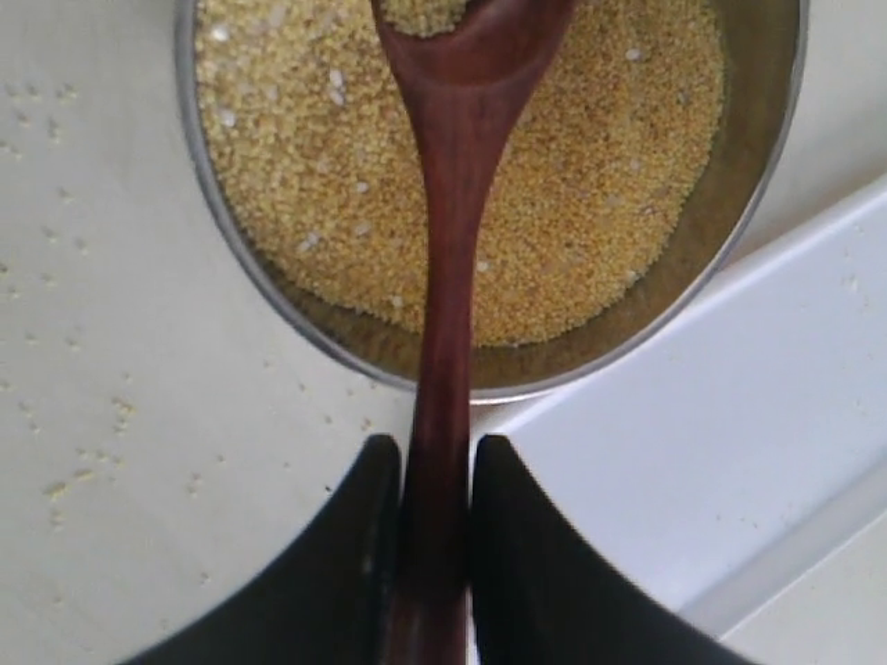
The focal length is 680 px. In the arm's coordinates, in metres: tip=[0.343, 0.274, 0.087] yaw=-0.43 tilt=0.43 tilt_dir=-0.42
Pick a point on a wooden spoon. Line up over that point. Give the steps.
Wooden spoon: at (466, 82)
Going straight down, the gripper lands at: (301, 308)
Error right in the image ≈ 0.012 m
Error up in the image ≈ 0.066 m
Image right, in the arm's axes = (cos(yaw), sin(yaw)) = (cos(-0.43), sin(-0.43)) = (0.909, -0.417)
Image up, in the arm's axes = (-sin(yaw), cos(yaw)) = (0.417, 0.909)
Move = error right × image right + error up × image up = 0.012 × (0.909, -0.417) + 0.066 × (0.417, 0.909) = (0.038, 0.055) m
New position = tip + move = (0.343, 0.274) + (0.038, 0.055) = (0.381, 0.329) m
Length of the move = √(0.038² + 0.055²) = 0.067 m
Lined up already (within 0.02 m)? 0.067 ≥ 0.02, so no
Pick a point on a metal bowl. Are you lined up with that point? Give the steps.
Metal bowl: at (765, 31)
Going straight down, the gripper lands at: (301, 308)
Error right in the image ≈ 0.097 m
Error up in the image ≈ 0.078 m
Image right, in the arm's axes = (cos(yaw), sin(yaw)) = (cos(-0.43), sin(-0.43)) = (0.909, -0.417)
Image up, in the arm's axes = (-sin(yaw), cos(yaw)) = (0.417, 0.909)
Move = error right × image right + error up × image up = 0.097 × (0.909, -0.417) + 0.078 × (0.417, 0.909) = (0.121, 0.030) m
New position = tip + move = (0.343, 0.274) + (0.121, 0.030) = (0.464, 0.304) m
Length of the move = √(0.121² + 0.030²) = 0.125 m
Lined up (within 0.02 m)? 0.125 ≥ 0.02, so no
